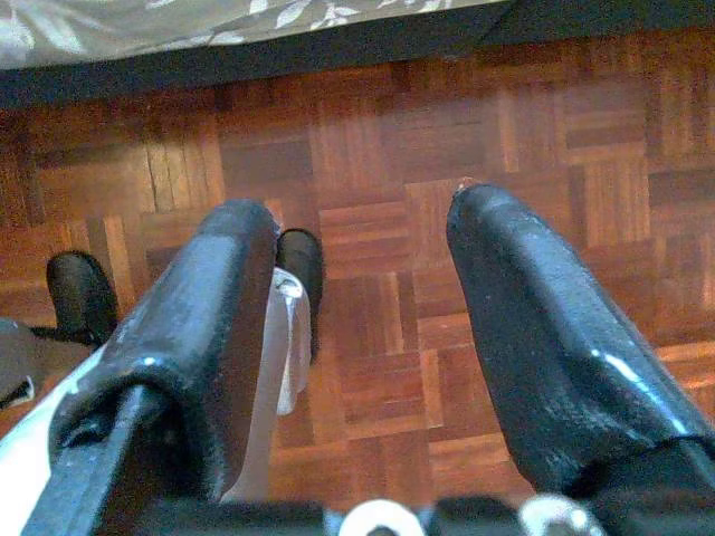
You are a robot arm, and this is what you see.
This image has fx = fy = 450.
Point to a dark parquet floor, then give the depth in cm. Answer 'none' if you can't see it.
(x=380, y=168), 66.7 cm

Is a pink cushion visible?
no

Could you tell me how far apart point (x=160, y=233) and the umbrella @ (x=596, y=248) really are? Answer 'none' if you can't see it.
none

